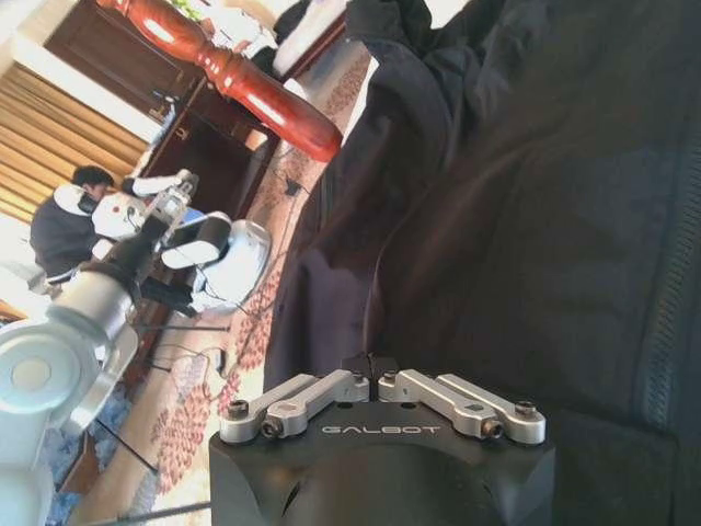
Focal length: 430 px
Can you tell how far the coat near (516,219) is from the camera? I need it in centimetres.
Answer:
34.0 centimetres
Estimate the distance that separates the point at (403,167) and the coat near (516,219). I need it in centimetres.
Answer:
16.1 centimetres
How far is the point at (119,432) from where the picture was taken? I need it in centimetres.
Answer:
326.7 centimetres
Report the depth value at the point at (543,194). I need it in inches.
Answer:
13.2 inches
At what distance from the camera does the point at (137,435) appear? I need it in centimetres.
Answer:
288.7 centimetres
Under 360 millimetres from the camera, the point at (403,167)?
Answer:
No
